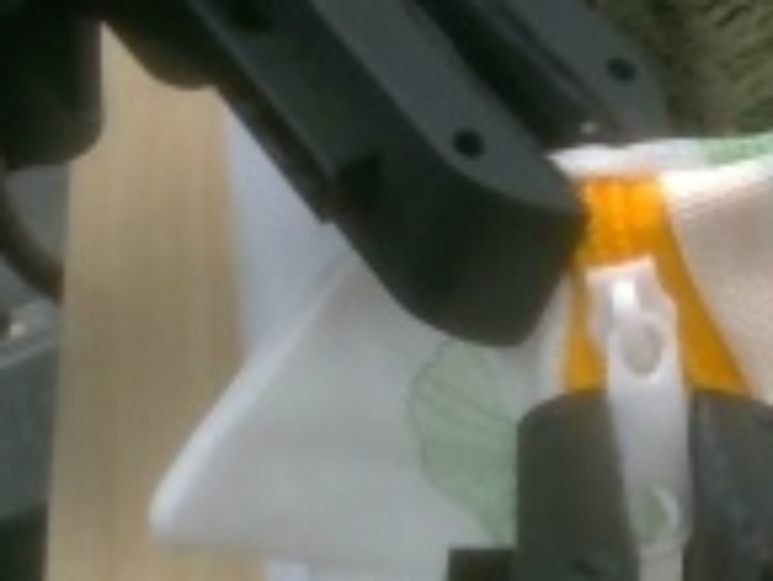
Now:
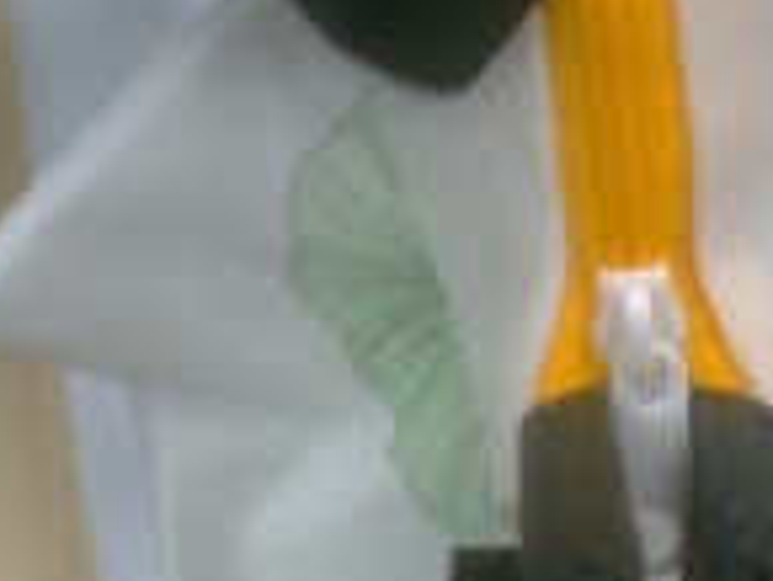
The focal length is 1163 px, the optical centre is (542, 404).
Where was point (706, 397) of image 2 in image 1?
on the gripper
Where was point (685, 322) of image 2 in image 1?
out of view
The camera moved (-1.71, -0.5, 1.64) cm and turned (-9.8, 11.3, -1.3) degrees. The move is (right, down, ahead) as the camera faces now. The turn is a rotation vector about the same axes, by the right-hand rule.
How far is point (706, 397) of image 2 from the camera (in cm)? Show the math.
Same point in image 1: it moves with the camera, so can't triangulate
Depth ≈ 9.8 cm
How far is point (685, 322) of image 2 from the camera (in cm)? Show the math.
Same point in image 1: out of view, so can't triangulate
Depth ≈ 10.8 cm
